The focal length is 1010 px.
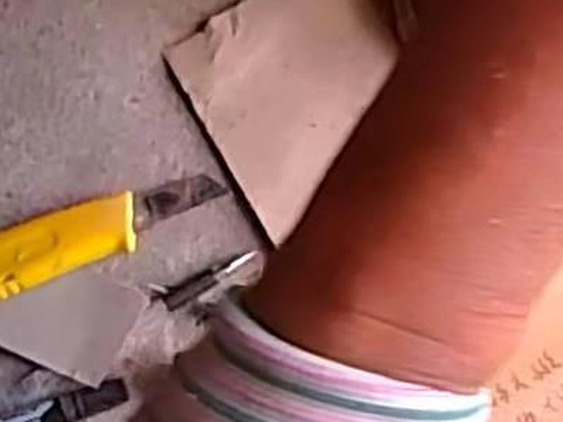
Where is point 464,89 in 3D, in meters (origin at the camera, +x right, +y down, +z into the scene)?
(0.042, -0.028, 0.238)

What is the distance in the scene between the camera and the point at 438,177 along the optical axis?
0.783 feet

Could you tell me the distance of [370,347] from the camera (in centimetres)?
24.7

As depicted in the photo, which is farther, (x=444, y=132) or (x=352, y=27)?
(x=352, y=27)

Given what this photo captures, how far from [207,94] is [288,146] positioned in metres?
0.05

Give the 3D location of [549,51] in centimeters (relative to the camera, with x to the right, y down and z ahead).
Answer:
(6.0, -3.6, 23.2)

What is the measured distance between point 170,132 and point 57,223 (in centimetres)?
8.1

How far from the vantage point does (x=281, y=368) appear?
0.806 feet

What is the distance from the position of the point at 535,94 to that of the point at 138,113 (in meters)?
0.35

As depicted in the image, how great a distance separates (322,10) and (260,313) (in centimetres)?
34.2

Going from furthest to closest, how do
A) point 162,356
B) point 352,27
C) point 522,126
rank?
point 352,27 → point 162,356 → point 522,126

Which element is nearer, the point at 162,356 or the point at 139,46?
the point at 162,356

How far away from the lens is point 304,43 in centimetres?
55.9

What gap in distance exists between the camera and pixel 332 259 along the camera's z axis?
247 mm

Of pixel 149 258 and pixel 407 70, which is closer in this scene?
pixel 407 70

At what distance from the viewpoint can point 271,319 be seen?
0.25 metres

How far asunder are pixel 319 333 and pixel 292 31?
339 mm

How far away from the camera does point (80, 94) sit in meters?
0.56

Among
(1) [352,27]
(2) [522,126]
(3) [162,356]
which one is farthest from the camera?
(1) [352,27]

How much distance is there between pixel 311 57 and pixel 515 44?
0.33 metres

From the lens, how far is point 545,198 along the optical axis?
0.24 m

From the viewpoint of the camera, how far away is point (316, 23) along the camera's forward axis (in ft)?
1.85

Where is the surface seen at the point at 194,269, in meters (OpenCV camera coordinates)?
(-0.045, 0.031, 0.524)
